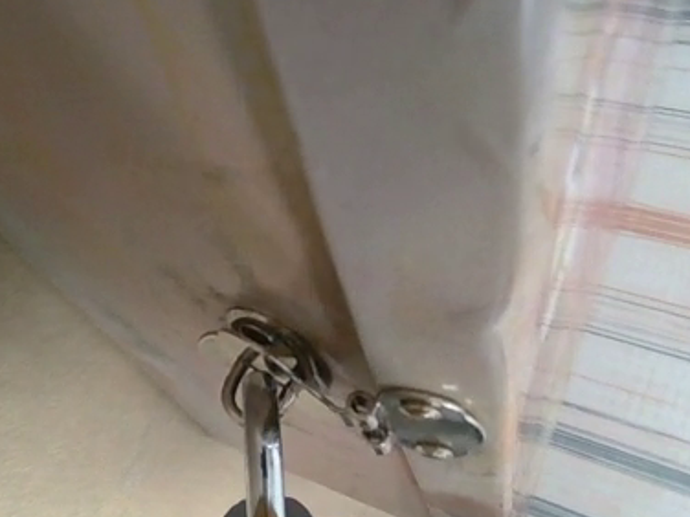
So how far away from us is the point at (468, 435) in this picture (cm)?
8.1
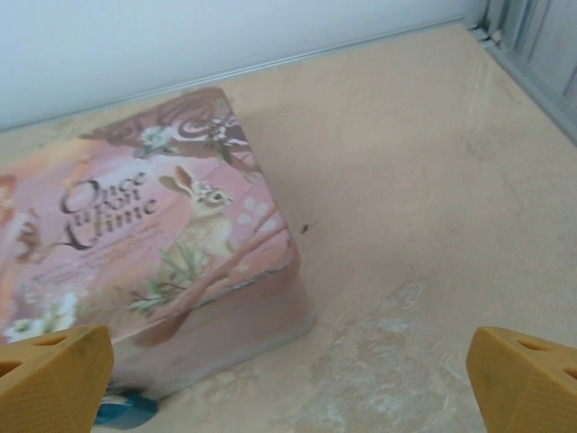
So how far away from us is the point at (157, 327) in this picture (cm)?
15.6
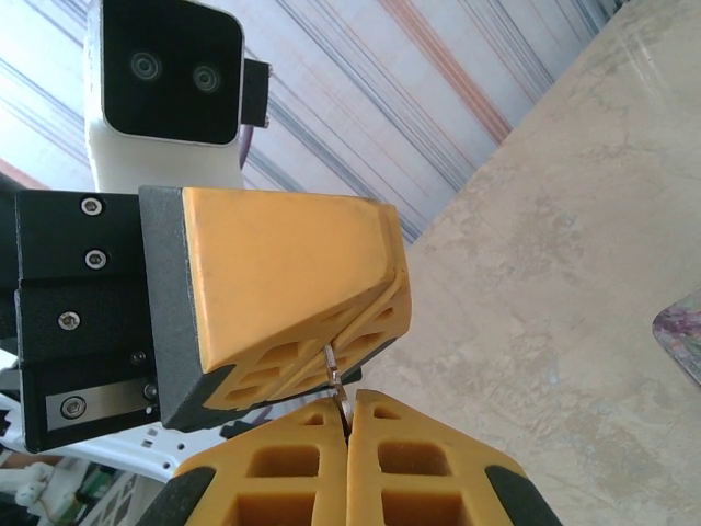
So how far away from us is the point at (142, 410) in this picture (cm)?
12.3
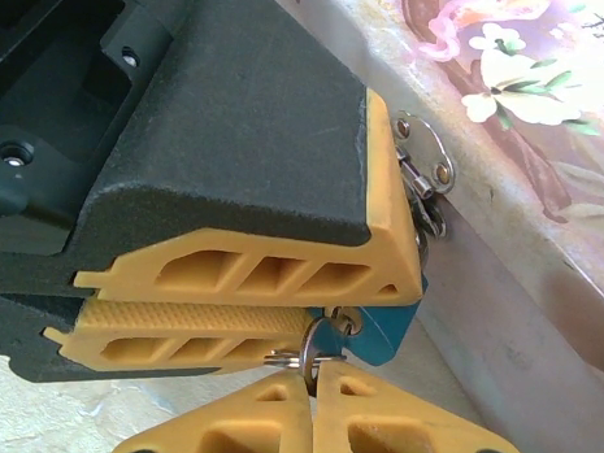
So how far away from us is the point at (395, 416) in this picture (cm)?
7.4
